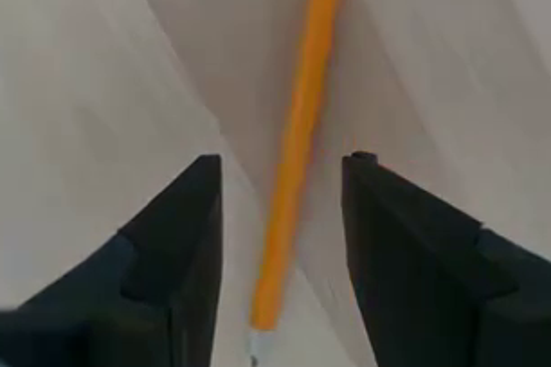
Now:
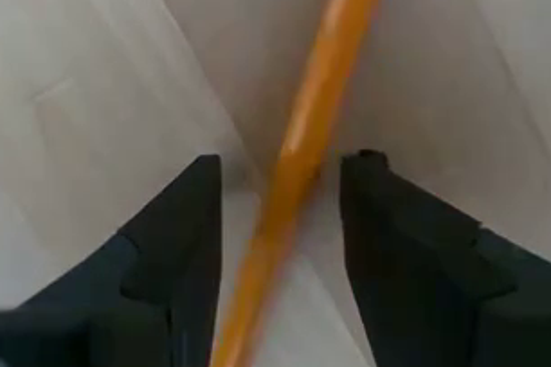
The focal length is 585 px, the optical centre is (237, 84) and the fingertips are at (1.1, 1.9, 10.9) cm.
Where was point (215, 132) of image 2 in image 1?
[209, 138]
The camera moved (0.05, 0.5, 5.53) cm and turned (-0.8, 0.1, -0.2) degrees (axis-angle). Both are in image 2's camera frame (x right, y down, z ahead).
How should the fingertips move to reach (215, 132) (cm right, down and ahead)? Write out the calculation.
Match in image 1: (209, 138)
Lens distortion: small
With the camera's turn undone = (209, 138) rotated by (0.8, -0.1, 0.2) degrees = (208, 130)
Parallax in x = 208 - 215 = -7 px, too small to triangulate
Depth: about 10.8 cm
Right of the camera = (x - centre x) * depth / focal length = (215 - 237) * 10.8 / 585 = -0.4 cm
Down from the camera = (y - centre y) * depth / focal length = (132 - 84) * 10.8 / 585 = 0.9 cm
Offset = (right, down, depth) - fingertips = (-0.4, 0.9, 10.8) - (1.1, 1.9, 10.9) = (-1.5, -1.0, -0.1) cm
Is that point where the fingertips would close? yes
